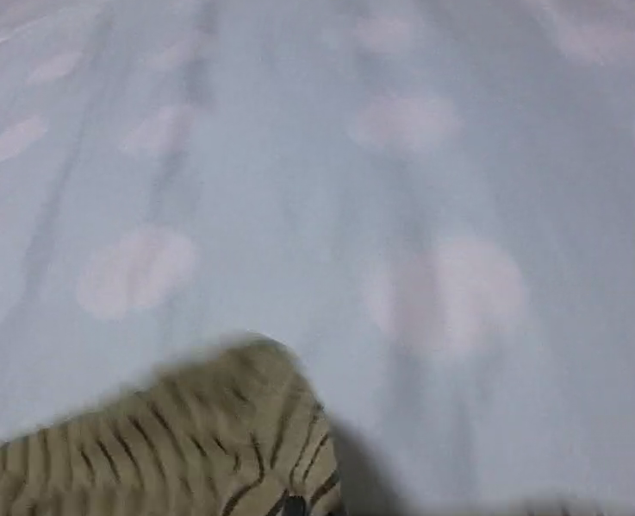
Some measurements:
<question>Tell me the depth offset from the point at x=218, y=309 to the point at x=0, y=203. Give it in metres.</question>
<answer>0.141</answer>
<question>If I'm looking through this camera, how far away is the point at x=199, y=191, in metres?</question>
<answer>0.377</answer>
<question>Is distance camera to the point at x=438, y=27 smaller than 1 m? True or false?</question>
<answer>True.</answer>
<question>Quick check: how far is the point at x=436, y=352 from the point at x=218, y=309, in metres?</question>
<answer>0.109</answer>
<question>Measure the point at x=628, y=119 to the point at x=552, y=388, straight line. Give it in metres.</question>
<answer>0.183</answer>
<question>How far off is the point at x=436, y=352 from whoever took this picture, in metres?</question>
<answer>0.257</answer>
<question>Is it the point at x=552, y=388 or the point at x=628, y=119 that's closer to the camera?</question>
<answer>point at x=552, y=388</answer>
